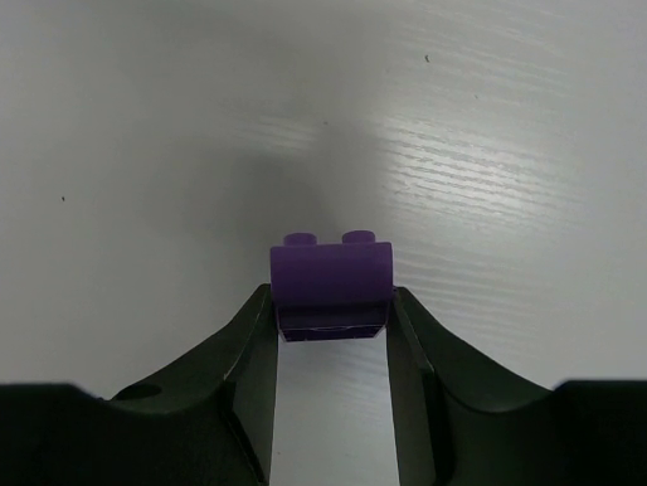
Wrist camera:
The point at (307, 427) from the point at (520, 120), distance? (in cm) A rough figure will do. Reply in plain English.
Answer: Estimated: 14 centimetres.
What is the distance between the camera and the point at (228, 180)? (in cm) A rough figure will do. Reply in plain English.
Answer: About 18 centimetres from the camera.
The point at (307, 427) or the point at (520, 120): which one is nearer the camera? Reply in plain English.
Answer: The point at (520, 120) is nearer the lens.
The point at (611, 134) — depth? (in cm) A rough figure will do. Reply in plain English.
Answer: The camera is 17 centimetres from the point at (611, 134).
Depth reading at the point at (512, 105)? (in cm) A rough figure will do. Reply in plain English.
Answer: 17 centimetres.
